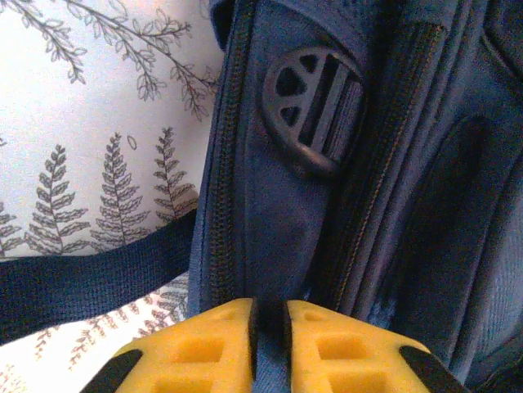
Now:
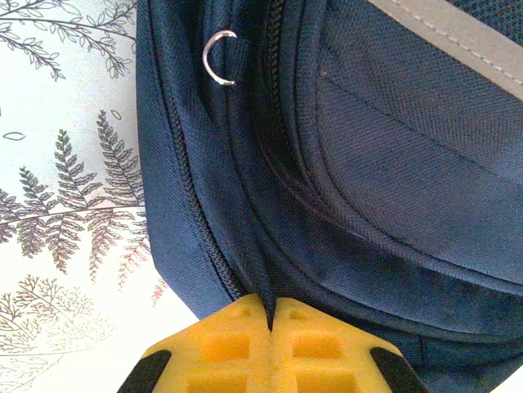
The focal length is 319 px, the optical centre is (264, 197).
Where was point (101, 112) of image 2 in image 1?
[116, 135]
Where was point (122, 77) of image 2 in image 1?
[151, 101]
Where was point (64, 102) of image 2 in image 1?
[73, 112]
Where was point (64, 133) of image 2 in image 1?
[62, 150]
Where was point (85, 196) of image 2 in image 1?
[63, 238]
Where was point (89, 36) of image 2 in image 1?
[129, 43]
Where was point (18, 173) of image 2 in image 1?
out of view
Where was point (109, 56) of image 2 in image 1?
[144, 73]
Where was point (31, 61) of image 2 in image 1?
[47, 49]
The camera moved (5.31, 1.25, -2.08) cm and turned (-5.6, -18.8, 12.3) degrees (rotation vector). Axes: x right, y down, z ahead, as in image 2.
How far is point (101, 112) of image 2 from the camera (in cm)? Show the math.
In image 1: (116, 135)
Lens distortion: small
With the camera's turn undone = (116, 135) rotated by (5.6, 18.8, -12.3) degrees = (216, 129)
Parallax in x = 216 − 101 = 115 px
Pixels from centre = 216 − 264 = -48 px
Depth = (focal length × move right − pixels from centre × move ahead) ÷ parallax = (319 × 5.31 − (-48) × (-2.08)) ÷ 115 = (1693.89 − 99.84) ÷ 115 = 1594.05 ÷ 115 = 13.9 cm
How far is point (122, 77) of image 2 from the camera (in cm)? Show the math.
In image 1: (151, 101)
Lens distortion: small
With the camera's turn undone = (151, 101) rotated by (5.6, 18.8, -12.3) degrees = (238, 88)
Parallax in x = 238 − 122 = 116 px
Pixels from centre = 238 − 264 = -26 px
Depth = (focal length × move right − pixels from centre × move ahead) ÷ parallax = (319 × 5.31 − (-26) × (-2.08)) ÷ 116 = (1693.89 − 54.08) ÷ 116 = 1639.81 ÷ 116 = 14.1 cm
